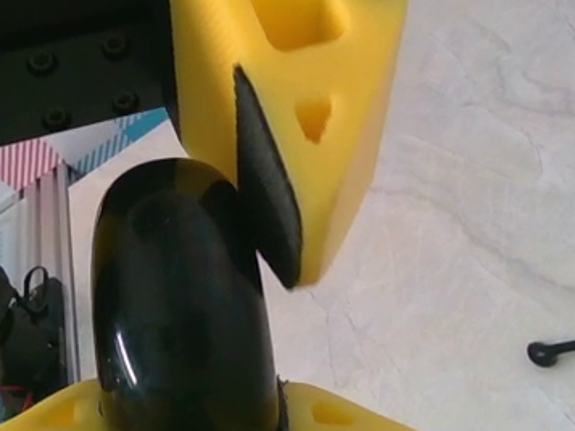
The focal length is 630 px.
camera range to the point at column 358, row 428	79 millimeters
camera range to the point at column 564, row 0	572 millimeters
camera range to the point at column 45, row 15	117 millimeters
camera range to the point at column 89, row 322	606 millimeters
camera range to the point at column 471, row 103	551 millimeters
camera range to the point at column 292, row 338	491 millimeters
